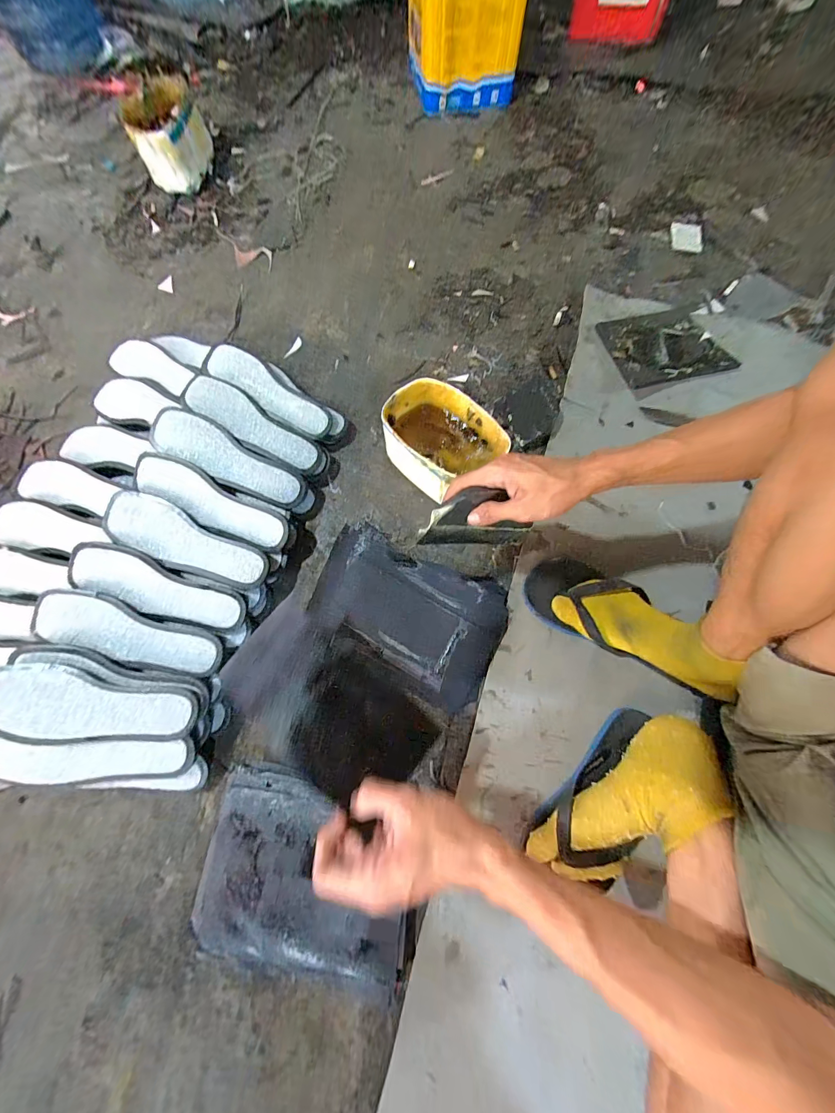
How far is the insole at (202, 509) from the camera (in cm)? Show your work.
Edge pixels: (137, 465), (286, 544)
True size ≈ 25.3 cm
Size in the image = √((286 − 137)² + (544 − 465)²) = 169 px
Focal length ≈ 380 px
Depth = focal length × true size ÷ size in the image = 380 × 25.3 ÷ 169 = 56.9 cm
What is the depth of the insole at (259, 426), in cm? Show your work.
Edge pixels: (190, 382), (323, 471)
True size ≈ 26.2 cm
Size in the image = √((323 − 190)² + (471 − 382)²) = 160 px
Depth = focal length × true size ÷ size in the image = 380 × 26.2 ÷ 160 = 62.2 cm
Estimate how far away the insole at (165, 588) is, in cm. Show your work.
Edge pixels: (72, 557), (241, 625)
True size ≈ 26.0 cm
Size in the image = √((241 − 72)² + (625 − 557)²) = 182 px
Depth = focal length × true size ÷ size in the image = 380 × 26.0 ÷ 182 = 54.3 cm
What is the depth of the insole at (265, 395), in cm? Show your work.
Edge pixels: (211, 352), (333, 436)
True size ≈ 25.3 cm
Size in the image = √((333 − 211)² + (436 − 352)²) = 148 px
Depth = focal length × true size ÷ size in the image = 380 × 25.3 ÷ 148 = 65.0 cm
